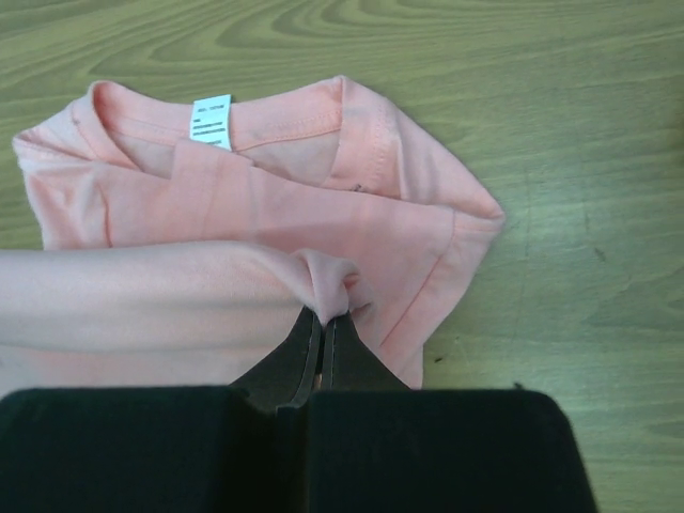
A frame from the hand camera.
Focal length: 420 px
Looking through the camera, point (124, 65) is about 0.262 metres away.
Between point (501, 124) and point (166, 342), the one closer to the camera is point (166, 342).
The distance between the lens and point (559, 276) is 0.218 metres.
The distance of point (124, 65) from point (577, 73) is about 0.263 metres.
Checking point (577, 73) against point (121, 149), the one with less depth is point (577, 73).
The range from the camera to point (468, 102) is 0.221 metres.
